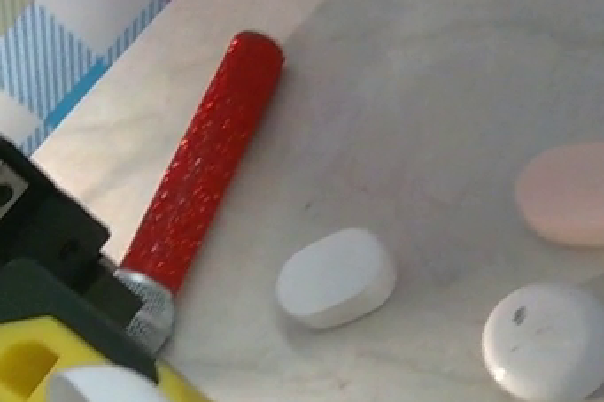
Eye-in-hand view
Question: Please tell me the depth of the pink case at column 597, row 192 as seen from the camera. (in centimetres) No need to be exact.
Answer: 28 centimetres from the camera.

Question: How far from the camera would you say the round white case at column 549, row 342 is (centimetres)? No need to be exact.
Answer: 27 centimetres.

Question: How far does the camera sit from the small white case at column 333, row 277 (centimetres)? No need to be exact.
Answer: About 34 centimetres.

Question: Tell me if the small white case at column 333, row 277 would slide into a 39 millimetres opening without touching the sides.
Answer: no

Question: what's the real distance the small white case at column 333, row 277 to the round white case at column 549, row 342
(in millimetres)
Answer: Close to 105 millimetres.

